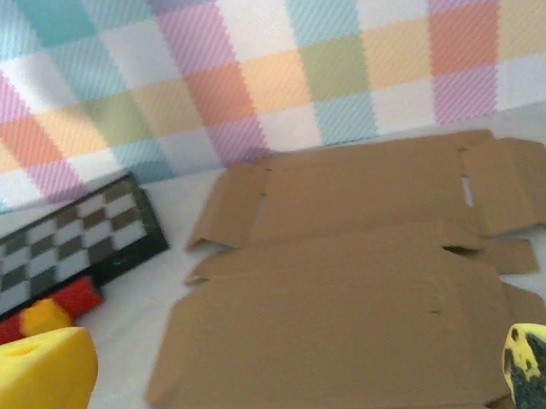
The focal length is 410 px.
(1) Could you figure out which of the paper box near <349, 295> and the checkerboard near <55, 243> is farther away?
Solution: checkerboard
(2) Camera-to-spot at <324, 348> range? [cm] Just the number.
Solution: 40.3
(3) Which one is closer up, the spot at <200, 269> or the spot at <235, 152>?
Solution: spot at <200, 269>
